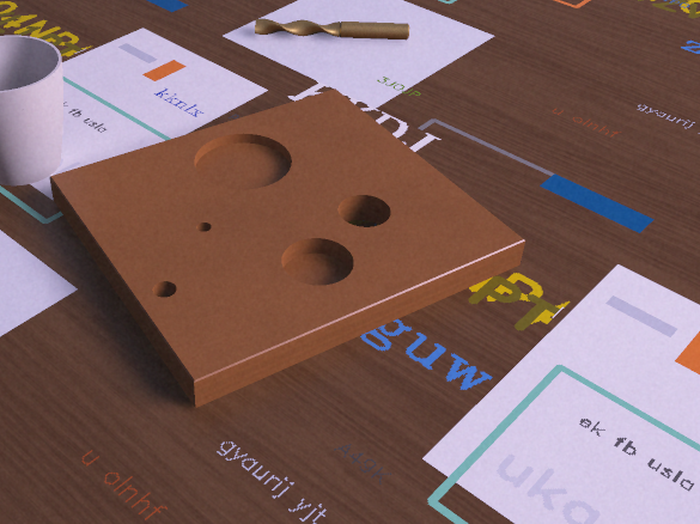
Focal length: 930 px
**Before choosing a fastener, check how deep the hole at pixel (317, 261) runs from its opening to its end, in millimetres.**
7 mm.

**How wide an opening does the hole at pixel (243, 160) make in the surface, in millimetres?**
40 mm.

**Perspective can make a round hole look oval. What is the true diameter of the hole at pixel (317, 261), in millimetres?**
26 mm.

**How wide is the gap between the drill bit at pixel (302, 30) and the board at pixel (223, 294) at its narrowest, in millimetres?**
71 mm.

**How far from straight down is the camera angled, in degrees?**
49°.

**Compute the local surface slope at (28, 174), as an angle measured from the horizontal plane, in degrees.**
79°.

